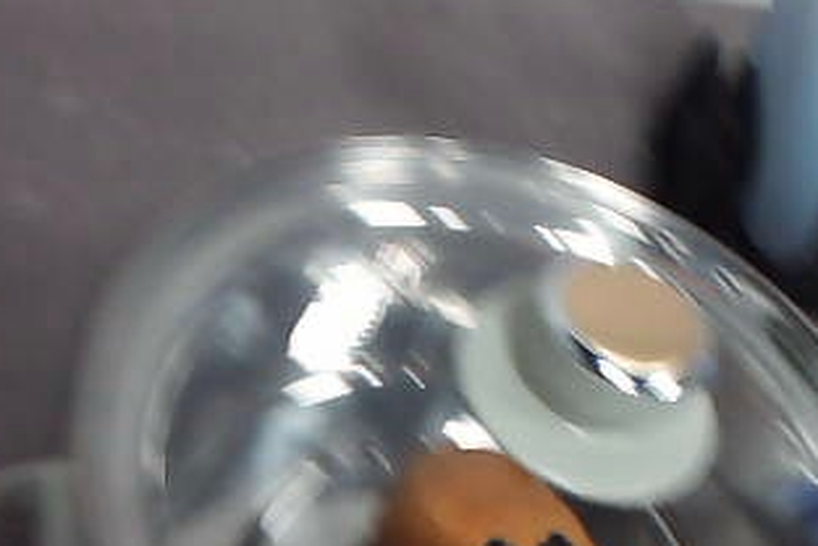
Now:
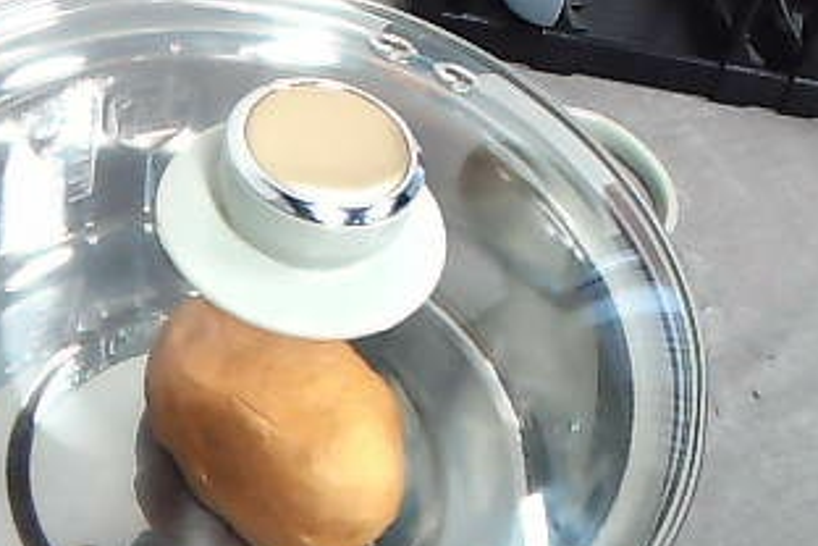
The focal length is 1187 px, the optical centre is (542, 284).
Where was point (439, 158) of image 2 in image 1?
hidden
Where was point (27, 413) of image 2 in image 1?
[257, 524]
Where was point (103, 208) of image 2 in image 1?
[380, 351]
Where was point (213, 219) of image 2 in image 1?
[505, 365]
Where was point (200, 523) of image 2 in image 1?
out of view
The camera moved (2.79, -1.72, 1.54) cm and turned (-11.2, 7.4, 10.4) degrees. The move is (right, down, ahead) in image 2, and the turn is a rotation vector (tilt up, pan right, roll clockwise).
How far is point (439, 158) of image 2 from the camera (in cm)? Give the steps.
Same point in image 1: hidden, so can't triangulate
Estimated depth: about 39.4 cm
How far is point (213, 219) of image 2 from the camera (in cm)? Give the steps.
Same point in image 1: (505, 365)
Lens distortion: small
Corrected for the turn = (505, 365) rotated by (11.2, -7.4, -10.4) degrees = (344, 152)
Parallax in x = 344 - 213 = 131 px
Pixels from centre = 344 - 542 = -198 px
Depth = (focal length * move right - pixels from centre * move ahead) / parallax = (1187 * 2.79 - (-198) * 1.54) / 131 = (3311.73 - (-304.92)) / 131 = 3616.65 / 131 = 27.6 cm
